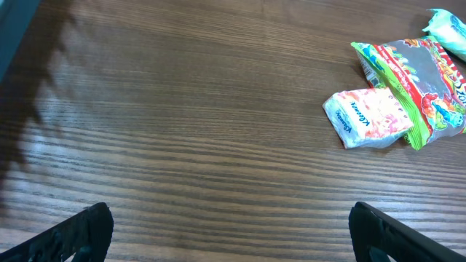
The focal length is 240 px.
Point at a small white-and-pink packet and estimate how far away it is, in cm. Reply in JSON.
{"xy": [368, 117], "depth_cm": 22.6}
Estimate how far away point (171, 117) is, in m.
0.218
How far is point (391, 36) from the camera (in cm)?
34.1
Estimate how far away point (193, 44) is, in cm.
25.9
